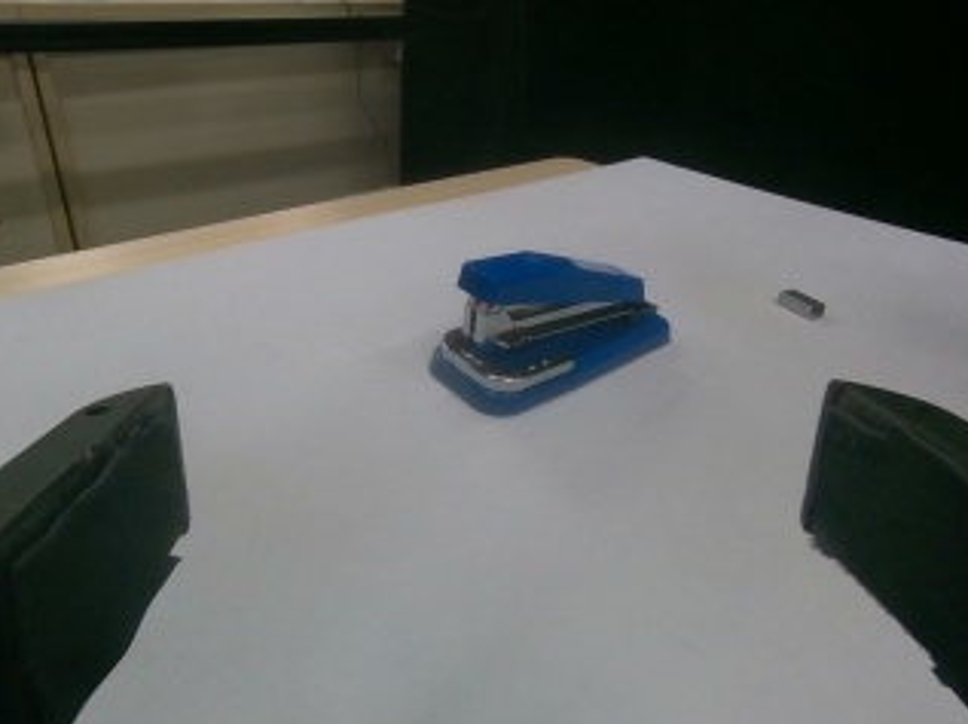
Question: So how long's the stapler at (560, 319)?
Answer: 11.4 centimetres

